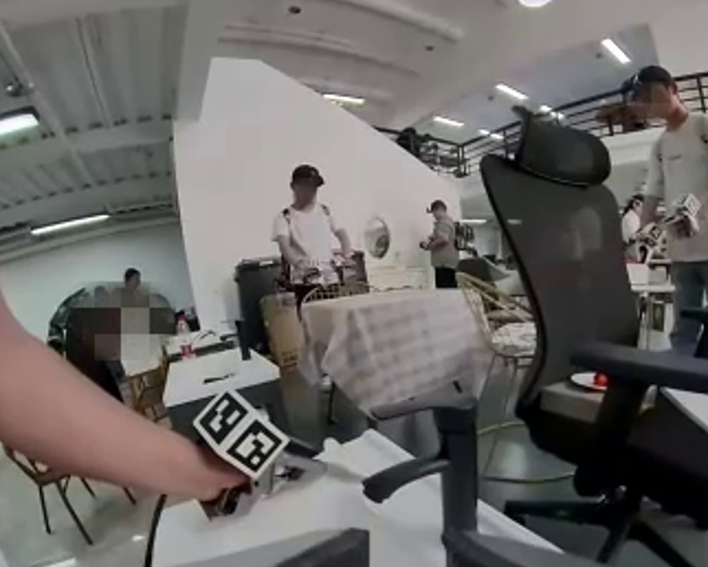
As far as I can tell, the point at (262, 262) is 3.31 m from the camera.
The camera sees the point at (495, 269) at a depth of 2.36 m.
The distance from the camera to the point at (269, 278) is 3.31 m.
Ranking the point at (157, 163) and the point at (170, 414) by depth, the farther comes out as the point at (157, 163).
Between the point at (150, 390) and the point at (629, 102), the nearer to the camera turns out to be the point at (150, 390).
